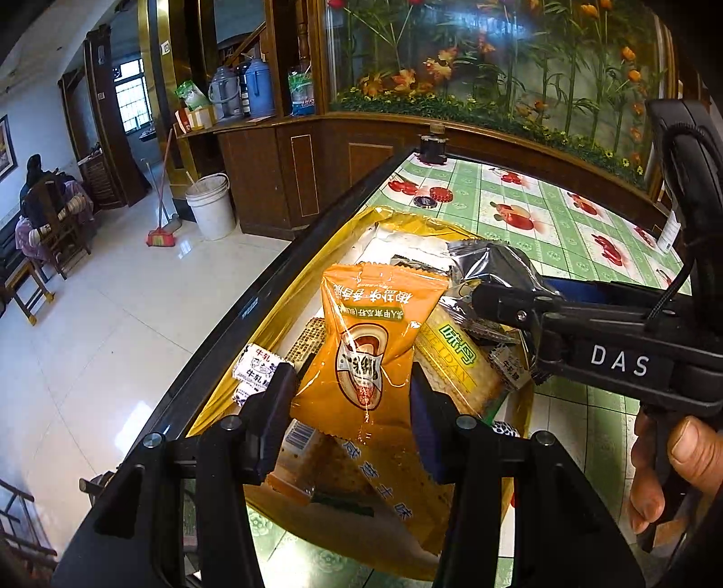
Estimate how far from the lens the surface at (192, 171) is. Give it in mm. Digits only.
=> 1619
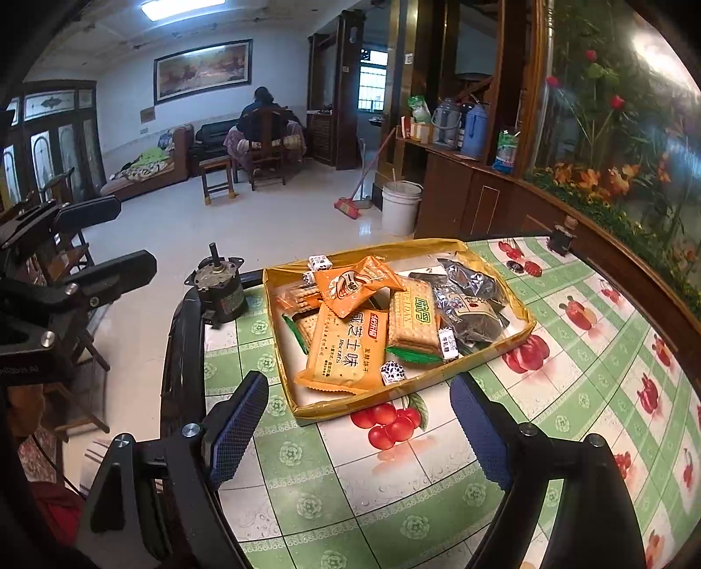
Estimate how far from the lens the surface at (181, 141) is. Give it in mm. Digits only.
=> 2970
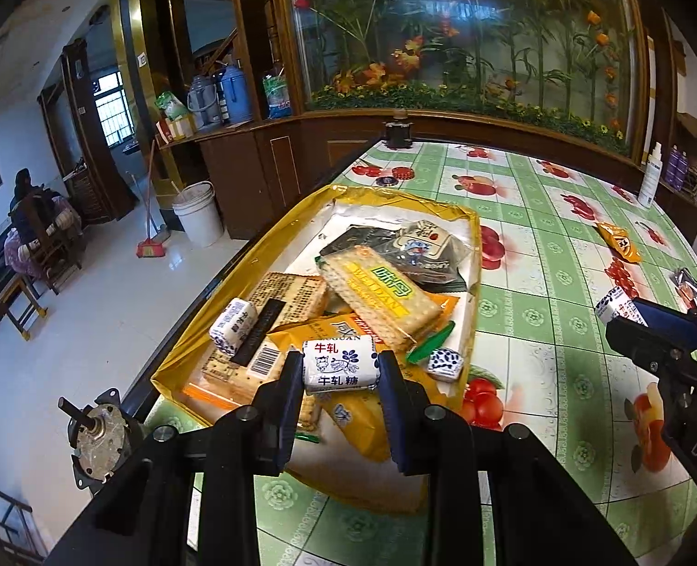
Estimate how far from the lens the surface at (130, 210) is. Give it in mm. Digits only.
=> 2688
